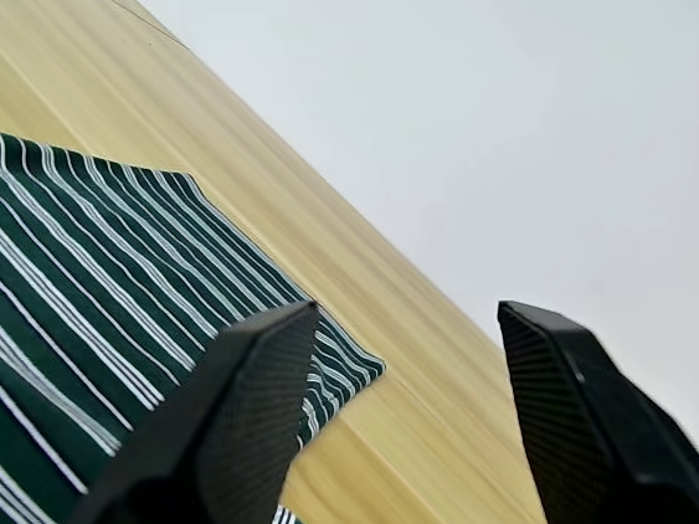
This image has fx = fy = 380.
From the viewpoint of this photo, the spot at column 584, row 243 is 0.597 m away.
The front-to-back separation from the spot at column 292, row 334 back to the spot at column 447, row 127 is 0.546 m.
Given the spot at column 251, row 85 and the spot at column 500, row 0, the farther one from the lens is the spot at column 251, row 85.
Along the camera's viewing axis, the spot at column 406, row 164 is 0.660 m out.
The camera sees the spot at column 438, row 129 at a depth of 0.633 m.
